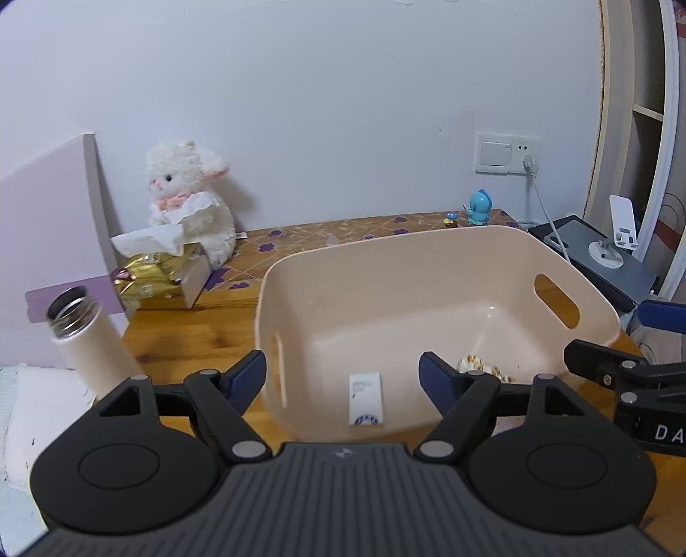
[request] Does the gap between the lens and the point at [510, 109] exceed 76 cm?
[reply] No
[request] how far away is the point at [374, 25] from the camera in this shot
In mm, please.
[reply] 437 mm
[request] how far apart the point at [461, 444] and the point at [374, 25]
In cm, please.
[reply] 61.9 cm
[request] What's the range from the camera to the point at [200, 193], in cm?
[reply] 48.5 cm
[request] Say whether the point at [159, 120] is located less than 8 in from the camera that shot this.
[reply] No
